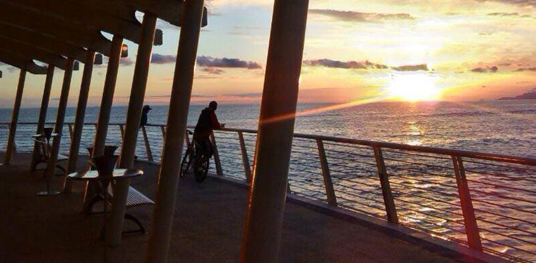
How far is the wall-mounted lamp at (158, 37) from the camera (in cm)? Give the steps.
Edge pixels: (158, 28), (157, 45)
Actual size ≈ 22.2 cm
Size in the image = √((158 − 157)² + (45 − 28)²) = 17 px
Focal length ≈ 530 px
Depth = focal length × actual size ÷ size in the image = 530 × 22.2 ÷ 17 = 692.1 cm
